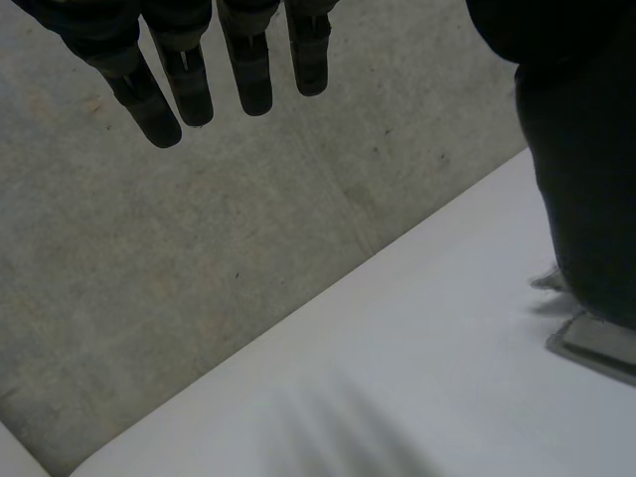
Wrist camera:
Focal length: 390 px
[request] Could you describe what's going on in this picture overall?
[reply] Black robotic fingers reach in from the top, with a large dark part at the right, above a smooth white surface. Beyond the edge of that surface is a mottled grey, concrete-like expanse. A greyish item is partly hidden at the right, and soft shadows fall on the white area.
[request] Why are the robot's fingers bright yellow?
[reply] They aren't yellow; they're black.
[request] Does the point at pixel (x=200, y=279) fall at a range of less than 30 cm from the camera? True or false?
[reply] false
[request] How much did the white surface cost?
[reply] The photo gives no way to tell its price.
